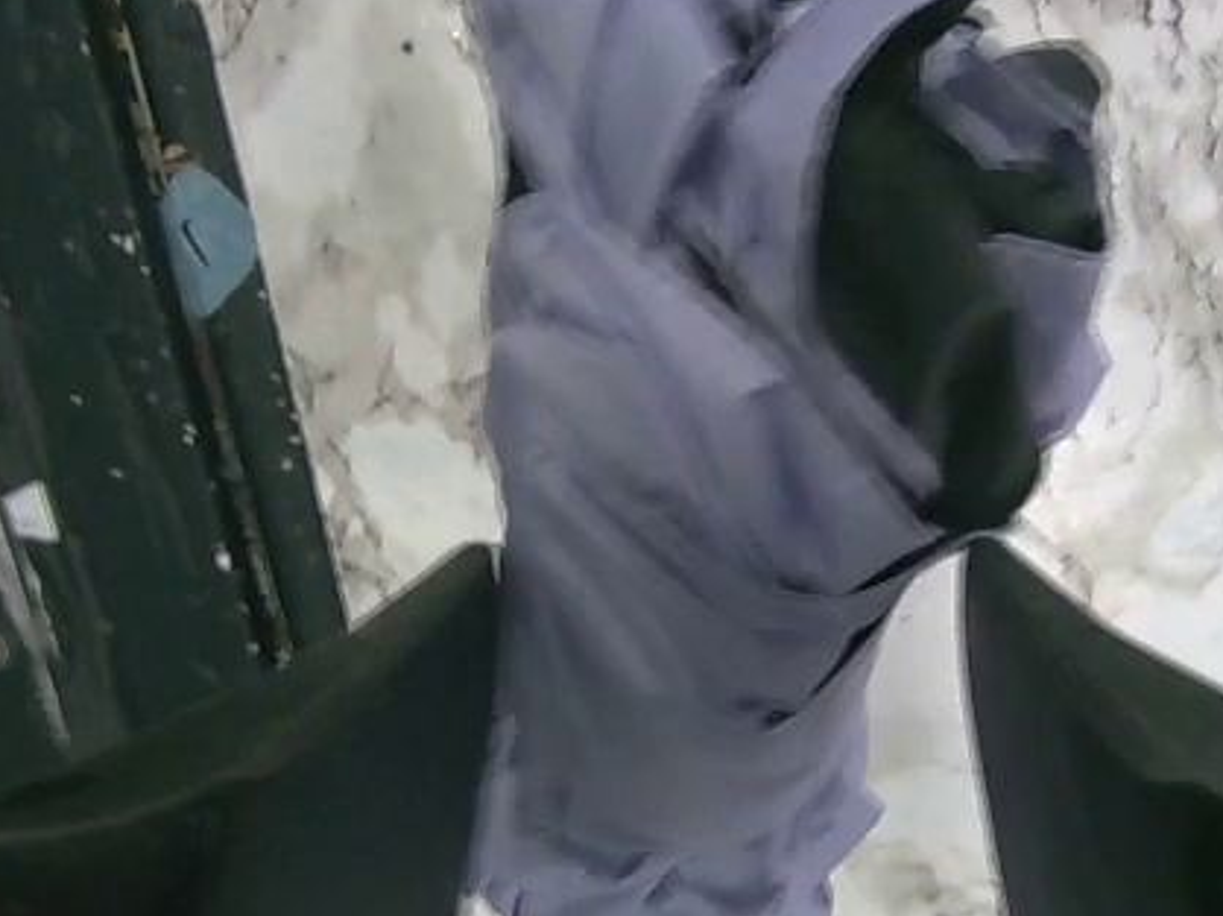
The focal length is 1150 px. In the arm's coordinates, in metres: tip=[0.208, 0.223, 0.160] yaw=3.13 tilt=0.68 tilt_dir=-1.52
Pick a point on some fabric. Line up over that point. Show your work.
Fabric: pixel (724, 487)
Going straight down, the gripper lands at: (733, 564)
Gap right in the image ≈ 0.002 m
Gap up in the image ≈ 0.016 m
Image right, in the arm's axes = (cos(yaw), sin(yaw)) = (cos(3.13), sin(3.13)) = (-1.000, 0.012)
Image up, in the arm's axes = (-sin(yaw), cos(yaw)) = (-0.012, -1.000)
Move = gap right * image right + gap up * image up = 0.002 * (-1.000, 0.012) + 0.016 * (-0.012, -1.000) = (-0.002, -0.016) m
Target = tip + move = (0.208, 0.223) + (-0.002, -0.016) = (0.206, 0.207) m
Distance to move = sqrt((-0.002)^2 + (-0.016)^2) = 0.016 m
Lined up already (within 0.02 m)? 0.016 < 0.02, so yes
